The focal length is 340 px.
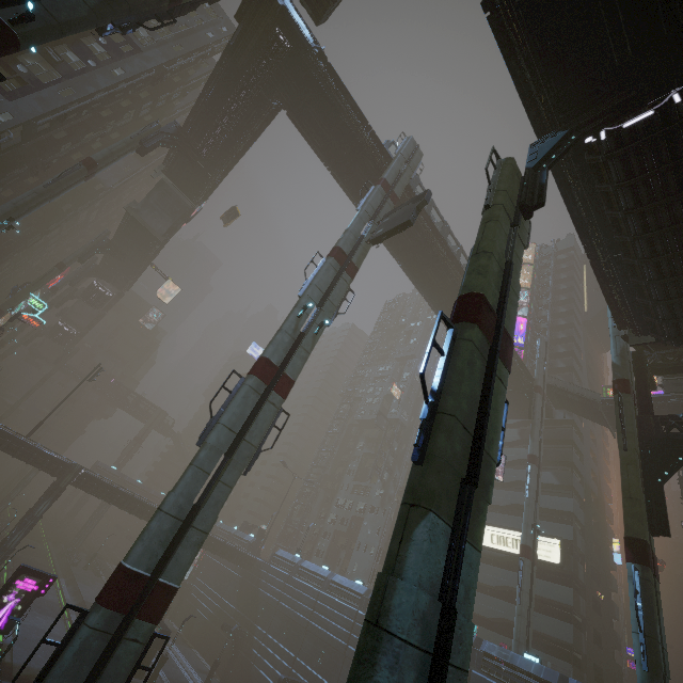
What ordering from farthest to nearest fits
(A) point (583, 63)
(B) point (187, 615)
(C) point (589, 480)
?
(B) point (187, 615), (C) point (589, 480), (A) point (583, 63)

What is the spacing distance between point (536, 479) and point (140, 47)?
6043 cm

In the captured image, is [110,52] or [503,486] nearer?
[110,52]

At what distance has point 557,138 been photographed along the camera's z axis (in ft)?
42.1

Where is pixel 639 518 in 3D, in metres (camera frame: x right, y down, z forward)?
(13.84, 8.19, 15.84)

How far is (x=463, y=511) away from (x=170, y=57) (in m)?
50.8

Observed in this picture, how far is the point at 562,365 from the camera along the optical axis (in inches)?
2008

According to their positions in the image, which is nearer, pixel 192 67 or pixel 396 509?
pixel 192 67

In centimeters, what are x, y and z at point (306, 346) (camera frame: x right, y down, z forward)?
(-182, 25, 1795)

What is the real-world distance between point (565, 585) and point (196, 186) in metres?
59.3

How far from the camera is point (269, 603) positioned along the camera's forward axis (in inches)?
1655

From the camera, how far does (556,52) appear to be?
12031 millimetres

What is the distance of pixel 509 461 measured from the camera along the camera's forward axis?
153ft

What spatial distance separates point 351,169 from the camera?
101 ft

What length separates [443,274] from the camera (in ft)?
117

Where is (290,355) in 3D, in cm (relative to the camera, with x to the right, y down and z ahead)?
(-252, 72, 1697)

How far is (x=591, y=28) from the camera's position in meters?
11.3

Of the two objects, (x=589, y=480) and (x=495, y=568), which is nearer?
(x=495, y=568)

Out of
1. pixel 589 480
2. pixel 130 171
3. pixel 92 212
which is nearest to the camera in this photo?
pixel 589 480

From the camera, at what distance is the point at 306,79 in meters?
26.8

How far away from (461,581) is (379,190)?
2480cm

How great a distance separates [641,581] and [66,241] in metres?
85.5

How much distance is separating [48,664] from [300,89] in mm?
34856
